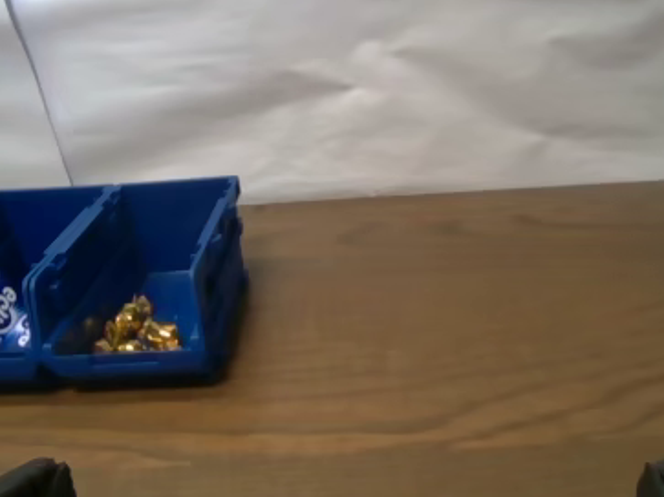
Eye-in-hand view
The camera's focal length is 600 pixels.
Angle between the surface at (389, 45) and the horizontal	90 degrees
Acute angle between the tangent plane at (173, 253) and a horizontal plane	86 degrees
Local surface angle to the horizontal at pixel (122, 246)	88 degrees
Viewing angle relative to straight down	62 degrees
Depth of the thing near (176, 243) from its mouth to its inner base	8 centimetres
